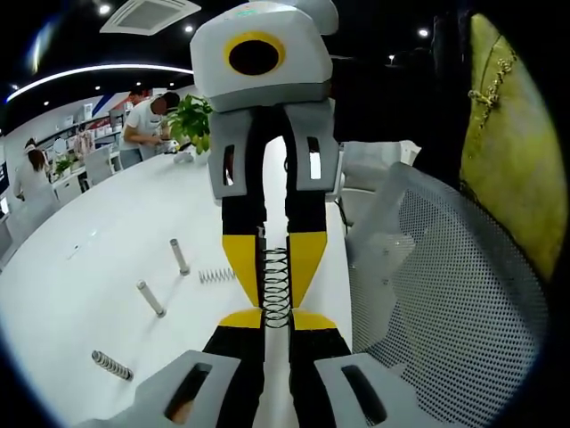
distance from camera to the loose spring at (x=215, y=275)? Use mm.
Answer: roughly 245 mm
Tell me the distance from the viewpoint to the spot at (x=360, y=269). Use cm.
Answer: roughly 26.3 cm
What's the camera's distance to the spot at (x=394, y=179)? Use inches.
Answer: roughly 9.8 in
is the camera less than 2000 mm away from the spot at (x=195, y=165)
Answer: yes
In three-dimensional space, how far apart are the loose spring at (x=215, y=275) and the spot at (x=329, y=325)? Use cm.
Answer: roughly 20.2 cm
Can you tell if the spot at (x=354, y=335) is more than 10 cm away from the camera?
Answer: yes
